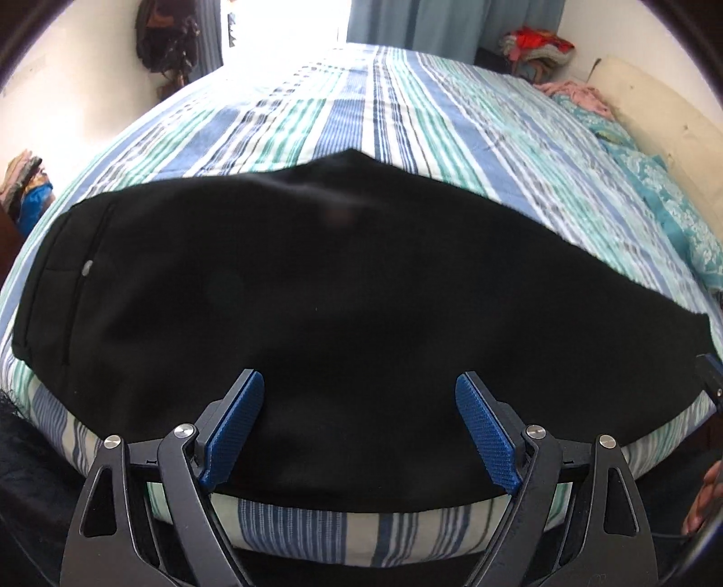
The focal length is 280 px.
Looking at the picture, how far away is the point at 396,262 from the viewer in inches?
6.55

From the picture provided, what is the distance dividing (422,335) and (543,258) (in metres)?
0.126

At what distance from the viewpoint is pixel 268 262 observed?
15.4cm

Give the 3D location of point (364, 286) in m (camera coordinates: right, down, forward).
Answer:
(0.003, -0.007, 0.155)

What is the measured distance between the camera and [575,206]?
311 millimetres

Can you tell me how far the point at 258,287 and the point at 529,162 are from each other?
0.467 m

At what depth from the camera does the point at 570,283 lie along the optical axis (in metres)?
0.177

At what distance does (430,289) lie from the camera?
0.161 meters

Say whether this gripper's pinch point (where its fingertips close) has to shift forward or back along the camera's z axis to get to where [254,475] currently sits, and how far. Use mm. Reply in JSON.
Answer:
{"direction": "back", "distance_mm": 28}

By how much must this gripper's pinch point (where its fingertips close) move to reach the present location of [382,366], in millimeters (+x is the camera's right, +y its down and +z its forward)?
(12, 0, 7)

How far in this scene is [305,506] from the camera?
3.98 inches

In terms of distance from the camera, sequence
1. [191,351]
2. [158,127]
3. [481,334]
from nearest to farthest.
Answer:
[191,351] → [481,334] → [158,127]

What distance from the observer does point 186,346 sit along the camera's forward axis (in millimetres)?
127

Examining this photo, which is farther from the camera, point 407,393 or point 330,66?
point 330,66

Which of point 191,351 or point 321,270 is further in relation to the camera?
point 321,270

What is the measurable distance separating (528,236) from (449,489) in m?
0.188

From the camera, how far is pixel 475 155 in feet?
1.083

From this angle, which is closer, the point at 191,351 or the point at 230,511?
the point at 230,511

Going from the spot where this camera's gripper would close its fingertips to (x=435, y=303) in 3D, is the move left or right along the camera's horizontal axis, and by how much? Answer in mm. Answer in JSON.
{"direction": "right", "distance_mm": 44}

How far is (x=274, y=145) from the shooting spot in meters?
0.290

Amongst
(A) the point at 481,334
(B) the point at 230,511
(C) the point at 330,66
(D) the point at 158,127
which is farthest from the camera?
(C) the point at 330,66

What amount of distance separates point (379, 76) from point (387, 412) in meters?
0.762

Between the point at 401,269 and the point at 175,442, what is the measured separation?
0.470 ft

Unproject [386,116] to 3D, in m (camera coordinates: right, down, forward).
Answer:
(0.043, -0.284, 0.368)

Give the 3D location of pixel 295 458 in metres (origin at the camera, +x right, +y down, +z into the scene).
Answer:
(-0.029, 0.072, 0.109)

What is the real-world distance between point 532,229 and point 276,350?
210mm

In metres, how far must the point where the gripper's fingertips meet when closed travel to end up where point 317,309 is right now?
0.039
